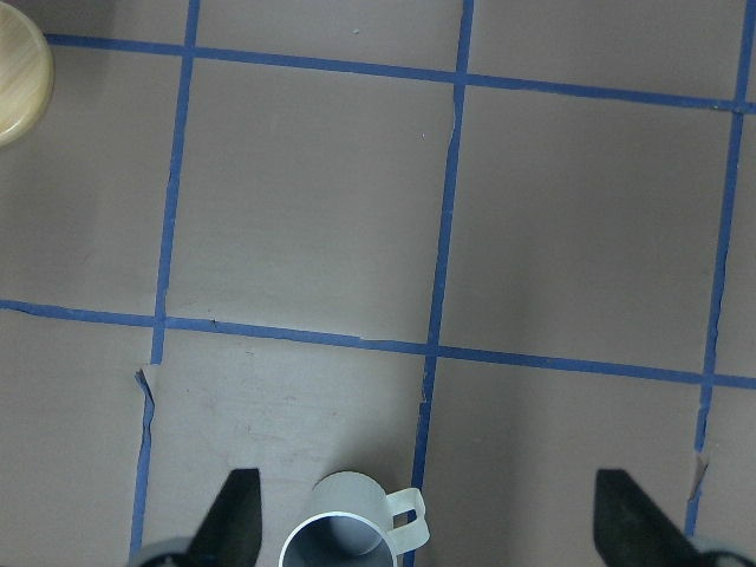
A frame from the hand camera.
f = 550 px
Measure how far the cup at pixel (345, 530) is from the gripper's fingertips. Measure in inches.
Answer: 14.1
